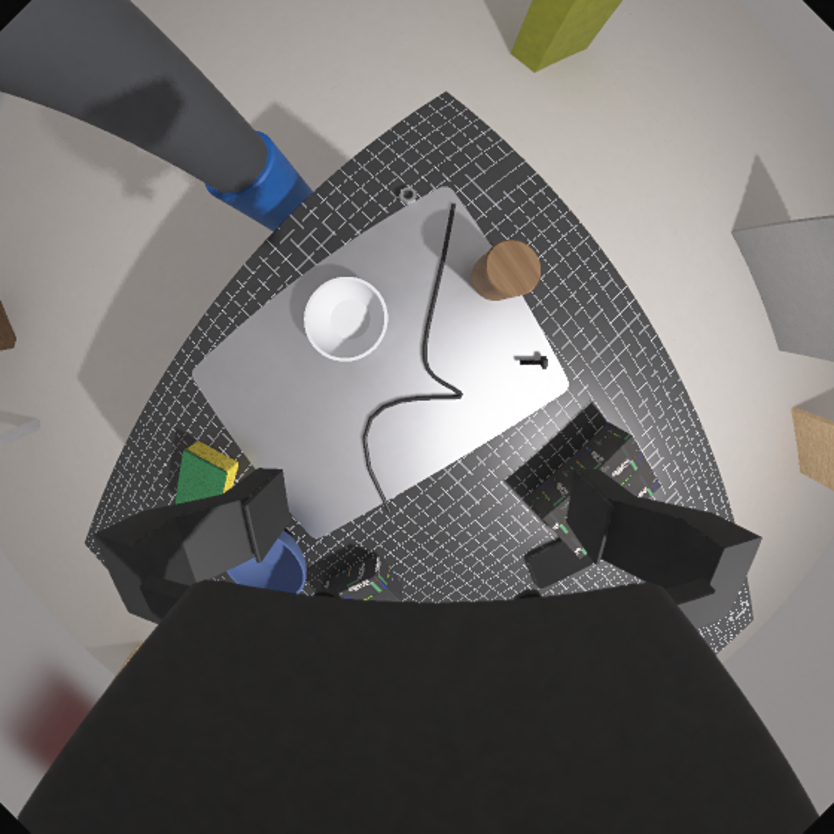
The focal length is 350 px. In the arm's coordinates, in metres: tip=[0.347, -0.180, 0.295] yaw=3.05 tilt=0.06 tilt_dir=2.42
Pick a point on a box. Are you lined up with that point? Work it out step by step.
Box: at (605, 456)
Going straight down, the gripper lands at: (417, 381)
Offset right in the image ≈ 0.202 m
Offset up in the image ≈ -0.072 m
Image right, in the arm's axes = (cos(yaw), sin(yaw)) = (cos(3.05), sin(3.05)) = (-0.996, 0.091)
Image up, in the arm's axes = (-sin(yaw), cos(yaw)) = (-0.091, -0.996)
Move = offset right × image right + offset up × image up = 0.202 × (-0.996, 0.091) + (-0.072) × (-0.091, -0.996) = (-0.195, 0.090) m
Goal = tip + move = (0.347, -0.180) + (-0.195, 0.090) = (0.152, -0.090) m
Distance to move = √((-0.195)² + 0.090²) = 0.215 m
Lined up (within 0.02 m)? 0.215 ≥ 0.02, so no
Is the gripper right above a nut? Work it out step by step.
Nut: at (410, 191)
Going straight down, the gripper lands at: (417, 381)
Offset right in the image ≈ -0.005 m
Offset up in the image ≈ 0.201 m
Image right, in the arm's axes = (cos(yaw), sin(yaw)) = (cos(3.05), sin(3.05)) = (-0.996, 0.091)
Image up, in the arm's axes = (-sin(yaw), cos(yaw)) = (-0.091, -0.996)
Move = offset right × image right + offset up × image up = -0.005 × (-0.996, 0.091) + 0.201 × (-0.091, -0.996) = (-0.013, -0.201) m
Goal = tip + move = (0.347, -0.180) + (-0.013, -0.201) = (0.334, -0.381) m
Distance to move = √((-0.013)² + (-0.201)²) = 0.201 m
Lined up (within 0.02 m)? 0.201 ≥ 0.02, so no
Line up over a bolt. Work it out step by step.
Bolt: at (536, 362)
Going straight down, the gripper lands at: (417, 381)
Offset right in the image ≈ 0.125 m
Offset up in the image ≈ 0.023 m
Image right, in the arm's axes = (cos(yaw), sin(yaw)) = (cos(3.05), sin(3.05)) = (-0.996, 0.091)
Image up, in the arm's axes = (-sin(yaw), cos(yaw)) = (-0.091, -0.996)
Move = offset right × image right + offset up × image up = 0.125 × (-0.996, 0.091) + 0.023 × (-0.091, -0.996) = (-0.127, -0.012) m
Goal = tip + move = (0.347, -0.180) + (-0.127, -0.012) = (0.220, -0.192) m
Distance to move = √((-0.127)² + (-0.012)²) = 0.128 m
Lined up to begin with (within 0.02 m)? 0.128 ≥ 0.02, so no
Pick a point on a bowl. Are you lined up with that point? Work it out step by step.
Bowl: at (346, 319)
Going straight down, the gripper lands at: (417, 381)
Offset right in the image ≈ -0.071 m
Offset up in the image ≈ 0.067 m
Image right, in the arm's axes = (cos(yaw), sin(yaw)) = (cos(3.05), sin(3.05)) = (-0.996, 0.091)
Image up, in the arm's axes = (-sin(yaw), cos(yaw)) = (-0.091, -0.996)
Move = offset right × image right + offset up × image up = -0.071 × (-0.996, 0.091) + 0.067 × (-0.091, -0.996) = (0.065, -0.073) m
Goal = tip + move = (0.347, -0.180) + (0.065, -0.073) = (0.412, -0.253) m
Distance to move = √(0.065² + (-0.073)²) = 0.098 m
Lined up (within 0.02 m)? 0.098 ≥ 0.02, so no
